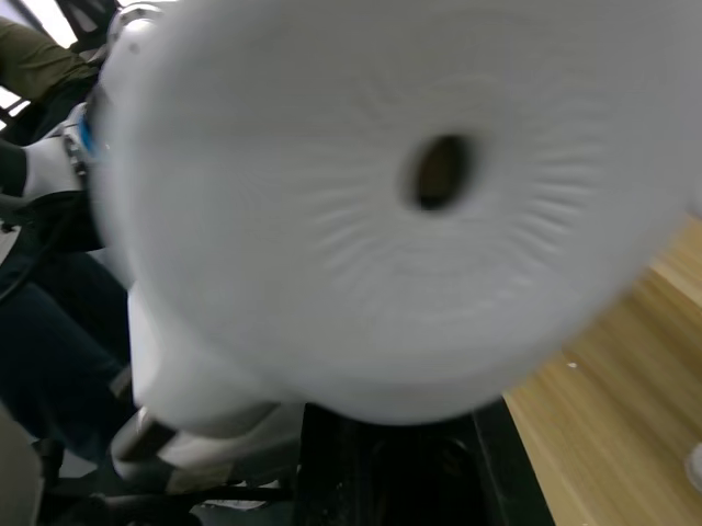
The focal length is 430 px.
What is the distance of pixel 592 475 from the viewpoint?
26.1 cm

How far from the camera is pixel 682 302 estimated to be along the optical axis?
0.298 m

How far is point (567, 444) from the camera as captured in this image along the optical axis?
0.276 meters

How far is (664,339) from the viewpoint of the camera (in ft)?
0.948

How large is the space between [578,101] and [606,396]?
0.979 ft

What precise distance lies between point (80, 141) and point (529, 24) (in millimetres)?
308

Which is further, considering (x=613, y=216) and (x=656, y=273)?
(x=656, y=273)

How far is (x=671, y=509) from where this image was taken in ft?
0.778

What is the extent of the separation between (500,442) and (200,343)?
46 mm

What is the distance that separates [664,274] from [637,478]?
15.0cm

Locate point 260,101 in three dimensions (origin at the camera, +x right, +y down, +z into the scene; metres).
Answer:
(-0.010, -0.017, 0.044)

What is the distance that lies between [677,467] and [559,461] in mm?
62

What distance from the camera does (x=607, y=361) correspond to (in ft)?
0.973

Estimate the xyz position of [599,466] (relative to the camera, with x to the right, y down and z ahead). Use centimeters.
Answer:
(15.2, 12.6, 26.2)

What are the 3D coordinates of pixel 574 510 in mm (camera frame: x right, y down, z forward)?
(133, 150, 255)

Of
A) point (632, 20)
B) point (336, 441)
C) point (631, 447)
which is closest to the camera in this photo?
point (632, 20)

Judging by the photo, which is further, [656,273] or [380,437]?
[656,273]

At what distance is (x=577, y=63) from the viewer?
1.73 inches

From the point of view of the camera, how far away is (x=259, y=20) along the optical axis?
0.041 meters

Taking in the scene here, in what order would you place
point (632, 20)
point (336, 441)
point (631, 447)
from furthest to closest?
point (631, 447)
point (336, 441)
point (632, 20)

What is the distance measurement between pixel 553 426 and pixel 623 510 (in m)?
0.057

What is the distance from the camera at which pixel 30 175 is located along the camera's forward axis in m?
0.302
